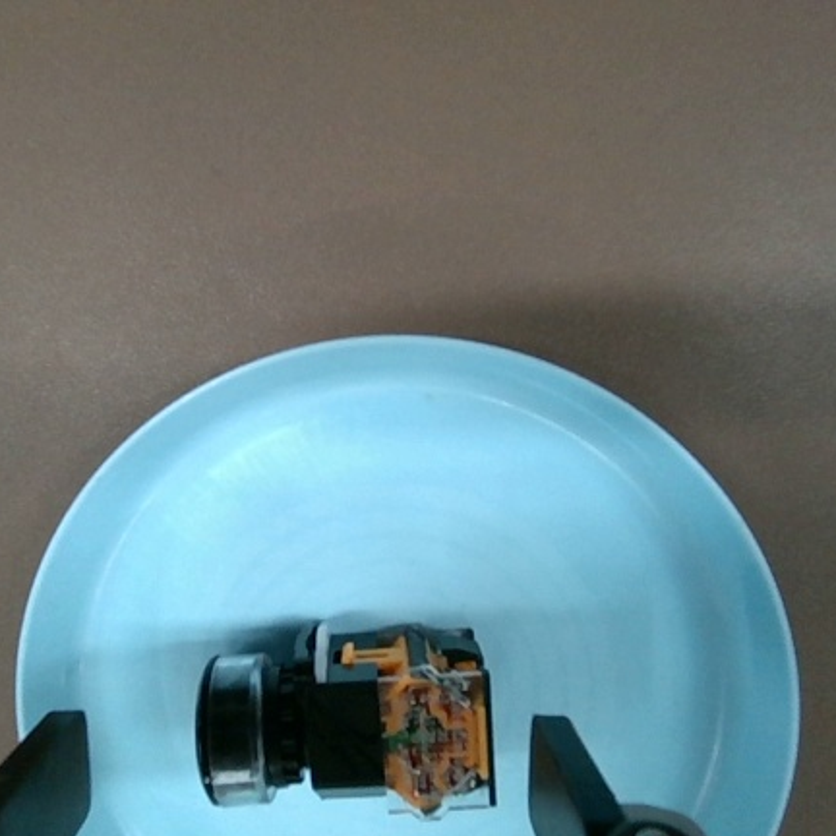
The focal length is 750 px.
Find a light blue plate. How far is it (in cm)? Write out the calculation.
Pixel: (357, 482)
Endpoints: (24, 632), (788, 632)
Span in pixels = 788 - 24 = 764 px
Actual span ~ 17.8 cm
Distance from the camera = focal length * actual span / span in pixels = 750 * 17.8 / 764 = 17.5 cm
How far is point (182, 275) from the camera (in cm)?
18.4
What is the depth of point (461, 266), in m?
0.18
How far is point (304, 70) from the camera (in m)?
0.17
